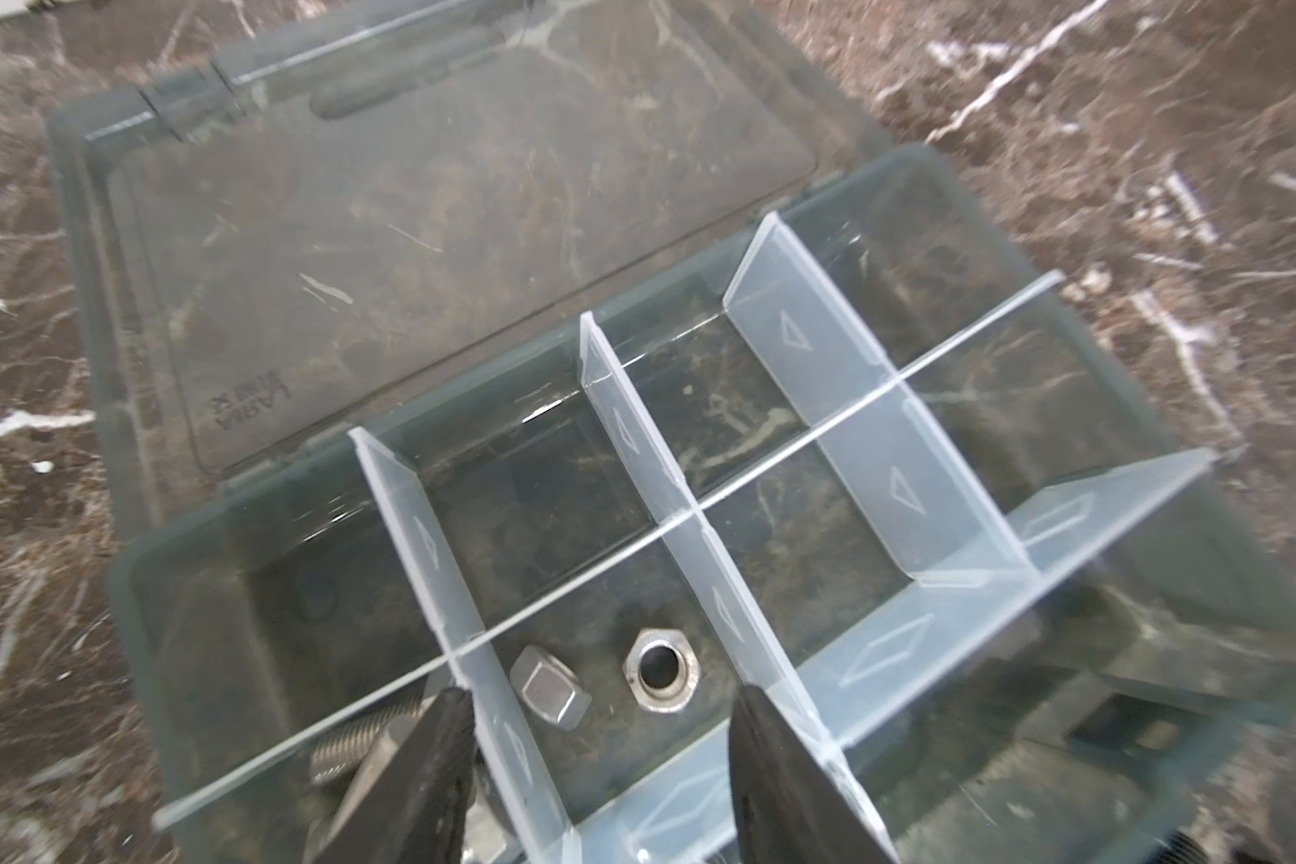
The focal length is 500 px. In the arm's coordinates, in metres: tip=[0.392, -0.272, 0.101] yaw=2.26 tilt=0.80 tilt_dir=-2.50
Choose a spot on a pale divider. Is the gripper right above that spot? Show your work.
Pale divider: at (508, 755)
Where the gripper would land: (588, 668)
Error right in the image ≈ -0.021 m
Error up in the image ≈ -0.015 m
Image right, in the arm's axes = (cos(yaw), sin(yaw)) = (cos(2.26), sin(2.26)) = (-0.636, 0.772)
Image up, in the arm's axes = (-sin(yaw), cos(yaw)) = (-0.772, -0.636)
Move = error right × image right + error up × image up = -0.021 × (-0.636, 0.772) + (-0.015) × (-0.772, -0.636) = (0.025, -0.007) m
Target = tip + move = (0.392, -0.272) + (0.025, -0.007) = (0.417, -0.279) m
Length of the move = √(0.025² + (-0.007)²) = 0.026 m
Lined up (within 0.02 m)? 0.026 ≥ 0.02, so no
